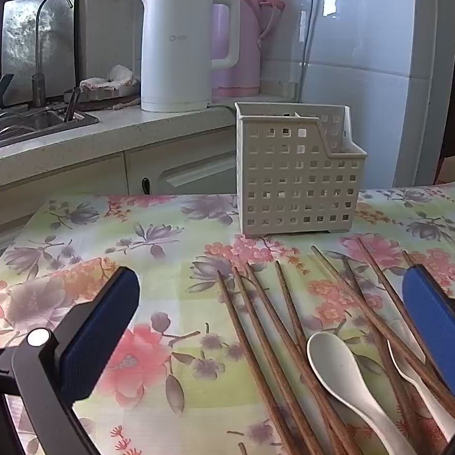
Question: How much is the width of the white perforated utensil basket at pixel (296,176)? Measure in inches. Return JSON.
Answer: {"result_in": 5.8}

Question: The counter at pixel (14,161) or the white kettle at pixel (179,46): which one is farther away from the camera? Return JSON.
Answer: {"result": "white kettle"}

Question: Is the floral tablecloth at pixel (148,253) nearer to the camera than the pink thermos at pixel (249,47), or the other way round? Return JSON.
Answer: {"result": "floral tablecloth"}

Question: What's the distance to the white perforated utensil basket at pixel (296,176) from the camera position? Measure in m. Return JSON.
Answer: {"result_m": 0.356}

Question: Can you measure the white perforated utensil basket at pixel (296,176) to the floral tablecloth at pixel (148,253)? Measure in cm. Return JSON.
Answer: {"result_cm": 18.7}

